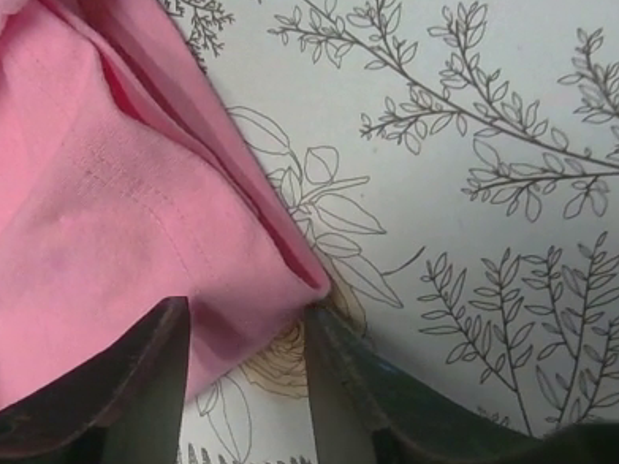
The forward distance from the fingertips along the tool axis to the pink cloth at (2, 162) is 2.2 inches.
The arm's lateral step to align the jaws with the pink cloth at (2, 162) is 2.9 inches left.
